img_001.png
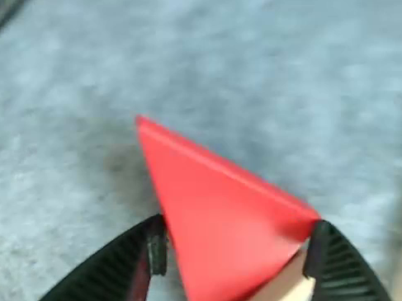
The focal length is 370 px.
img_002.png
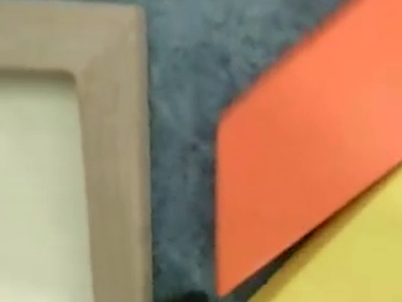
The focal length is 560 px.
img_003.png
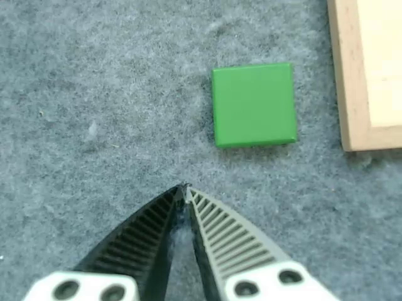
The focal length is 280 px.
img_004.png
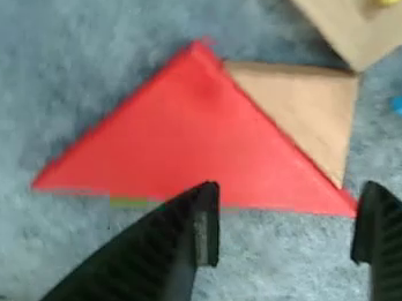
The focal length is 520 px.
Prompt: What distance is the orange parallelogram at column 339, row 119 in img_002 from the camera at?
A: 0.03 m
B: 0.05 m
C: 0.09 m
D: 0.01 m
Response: C

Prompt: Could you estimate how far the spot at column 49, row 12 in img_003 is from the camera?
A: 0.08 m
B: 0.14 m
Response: B

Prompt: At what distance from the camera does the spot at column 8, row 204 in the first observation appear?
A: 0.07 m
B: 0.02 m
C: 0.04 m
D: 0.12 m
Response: D

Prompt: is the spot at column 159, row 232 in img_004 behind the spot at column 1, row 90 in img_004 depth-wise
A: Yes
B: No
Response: B

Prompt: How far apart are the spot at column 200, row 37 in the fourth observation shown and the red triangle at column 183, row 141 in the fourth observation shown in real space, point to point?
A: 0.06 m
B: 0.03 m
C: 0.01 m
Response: B

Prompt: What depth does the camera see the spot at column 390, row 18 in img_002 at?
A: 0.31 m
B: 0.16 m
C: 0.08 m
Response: C

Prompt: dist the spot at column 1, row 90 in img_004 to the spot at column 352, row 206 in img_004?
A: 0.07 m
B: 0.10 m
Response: B

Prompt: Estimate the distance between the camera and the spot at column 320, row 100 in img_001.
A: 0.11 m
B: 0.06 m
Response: A

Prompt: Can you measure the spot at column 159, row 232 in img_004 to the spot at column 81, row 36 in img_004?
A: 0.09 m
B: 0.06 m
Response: B

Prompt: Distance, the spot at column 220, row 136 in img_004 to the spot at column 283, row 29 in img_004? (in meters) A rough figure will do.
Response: 0.03 m

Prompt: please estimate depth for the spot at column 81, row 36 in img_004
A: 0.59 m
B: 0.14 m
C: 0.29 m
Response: B

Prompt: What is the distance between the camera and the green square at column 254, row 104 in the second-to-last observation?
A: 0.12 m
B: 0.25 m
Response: A

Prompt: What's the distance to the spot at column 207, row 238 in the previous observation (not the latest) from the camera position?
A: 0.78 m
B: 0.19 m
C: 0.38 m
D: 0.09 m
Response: D

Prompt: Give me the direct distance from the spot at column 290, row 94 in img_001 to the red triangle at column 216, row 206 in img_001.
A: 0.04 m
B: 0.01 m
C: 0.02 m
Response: A

